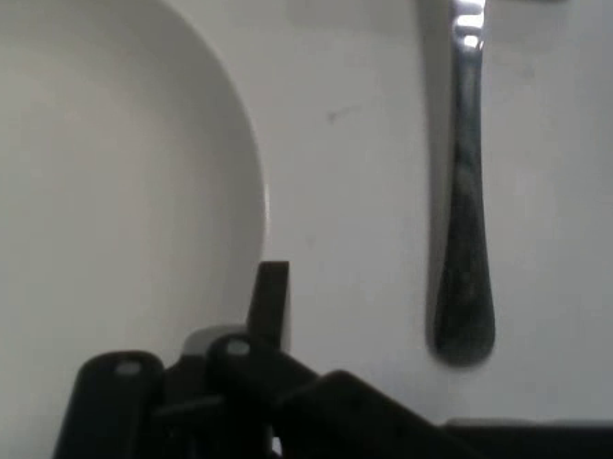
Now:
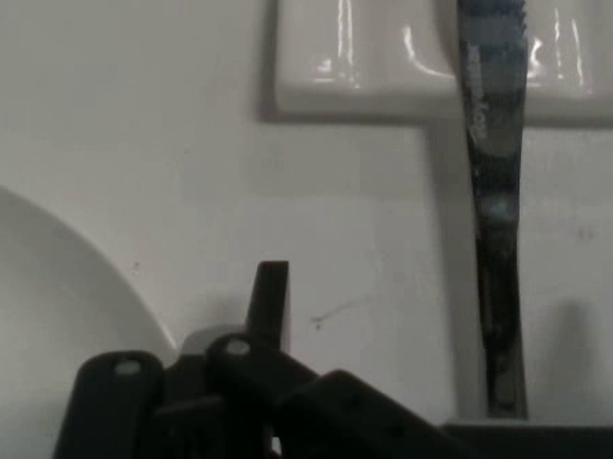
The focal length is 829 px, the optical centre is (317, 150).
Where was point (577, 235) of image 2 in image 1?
[523, 74]
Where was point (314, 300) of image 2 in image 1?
[328, 101]
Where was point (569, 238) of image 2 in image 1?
[517, 75]
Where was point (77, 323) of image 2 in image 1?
[159, 87]
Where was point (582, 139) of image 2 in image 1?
[529, 8]
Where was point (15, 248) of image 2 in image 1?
[119, 26]
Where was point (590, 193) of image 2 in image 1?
[533, 46]
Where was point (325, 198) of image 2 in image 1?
[340, 31]
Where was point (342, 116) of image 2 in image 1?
out of view
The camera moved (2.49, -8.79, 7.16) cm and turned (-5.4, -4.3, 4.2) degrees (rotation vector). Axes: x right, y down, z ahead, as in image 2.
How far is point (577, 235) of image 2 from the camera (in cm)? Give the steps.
In image 1: (523, 74)
Lens distortion: small
With the camera's turn undone = (523, 74) rotated by (5.4, 4.3, -4.2) degrees = (585, -26)
Disparity in y = -26 - 235 = -261 px
Pixels from centre = -26 - 150 = -176 px
Depth = (focal length * move down - pixels from centre * move ahead) / disparity = (829 * (-8.79) - (-176) * 7.16) / (-261) = (-7286.91 - (-1260.16)) / (-261) = -6026.75 / (-261) = 23.1 cm
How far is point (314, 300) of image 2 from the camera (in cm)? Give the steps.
In image 1: (328, 101)
Lens distortion: small
With the camera's turn undone = (328, 101) rotated by (5.4, 4.3, -4.2) degrees = (384, 19)
Disparity in y = 19 - 300 = -281 px
Pixels from centre = 19 - 150 = -131 px
Depth = (focal length * move down - pixels from centre * move ahead) / disparity = (829 * (-8.79) - (-131) * 7.16) / (-281) = (-7286.91 - (-937.96)) / (-281) = -6348.95 / (-281) = 22.6 cm
